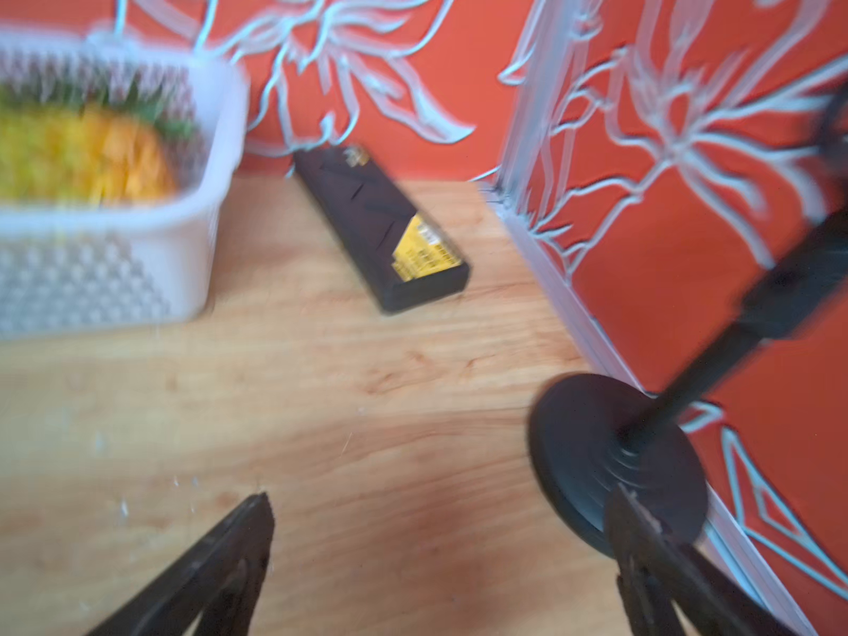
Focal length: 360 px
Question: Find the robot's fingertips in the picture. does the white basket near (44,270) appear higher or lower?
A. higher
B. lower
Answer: A.

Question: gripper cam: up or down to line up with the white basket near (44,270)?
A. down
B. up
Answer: B.

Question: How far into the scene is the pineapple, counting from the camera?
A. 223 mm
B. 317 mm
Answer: A.

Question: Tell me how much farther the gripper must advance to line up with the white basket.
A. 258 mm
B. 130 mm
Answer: B.

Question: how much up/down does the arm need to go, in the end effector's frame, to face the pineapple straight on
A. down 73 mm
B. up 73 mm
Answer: B.

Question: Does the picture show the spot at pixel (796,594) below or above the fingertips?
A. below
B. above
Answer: A.

